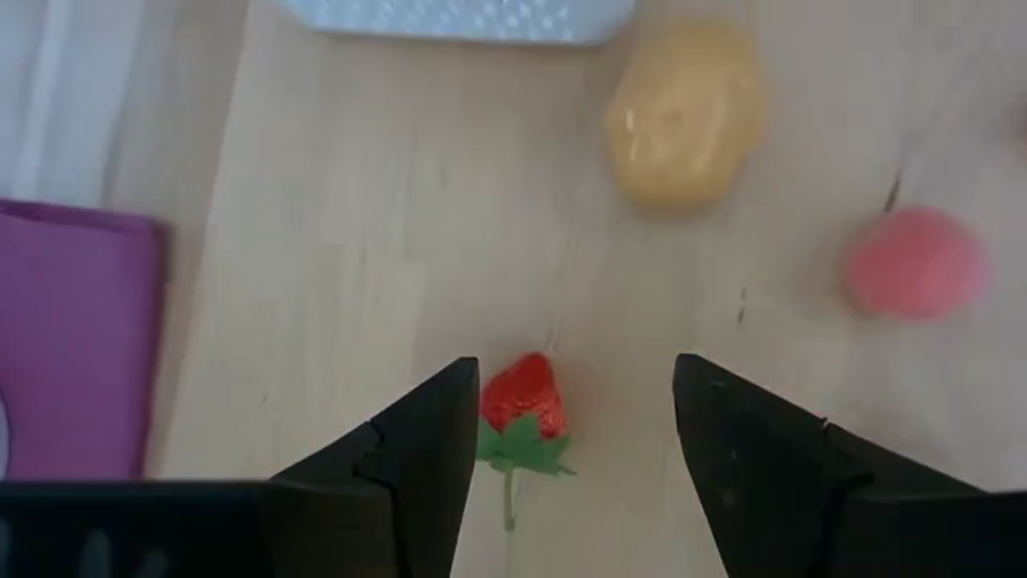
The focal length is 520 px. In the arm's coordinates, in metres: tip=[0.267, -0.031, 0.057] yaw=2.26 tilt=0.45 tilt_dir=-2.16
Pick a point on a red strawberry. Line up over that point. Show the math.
Red strawberry: at (522, 392)
Going straight down, the gripper lands at: (576, 367)
Gap right in the image ≈ -0.014 m
Gap up in the image ≈ -0.006 m
Image right, in the arm's axes = (cos(yaw), sin(yaw)) = (cos(2.26), sin(2.26)) = (-0.636, 0.772)
Image up, in the arm's axes = (-sin(yaw), cos(yaw)) = (-0.772, -0.636)
Move = gap right * image right + gap up * image up = -0.014 * (-0.636, 0.772) + (-0.006) * (-0.772, -0.636) = (0.014, -0.007) m
Target = tip + move = (0.267, -0.031) + (0.014, -0.007) = (0.281, -0.038) m
Distance to move = sqrt(0.014^2 + (-0.007)^2) = 0.016 m
Lined up already (within 0.02 m)? 0.016 < 0.02, so yes
